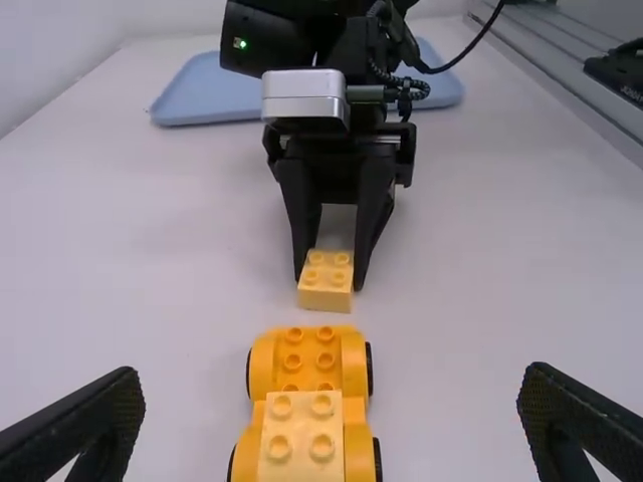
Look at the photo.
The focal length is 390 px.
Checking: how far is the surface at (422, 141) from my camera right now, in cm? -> 40.5 cm
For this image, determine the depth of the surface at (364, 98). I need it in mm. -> 208 mm
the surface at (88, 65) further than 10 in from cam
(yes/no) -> yes
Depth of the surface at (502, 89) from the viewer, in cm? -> 49.7 cm
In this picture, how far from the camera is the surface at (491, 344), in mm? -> 220 mm
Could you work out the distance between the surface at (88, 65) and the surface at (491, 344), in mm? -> 764 mm
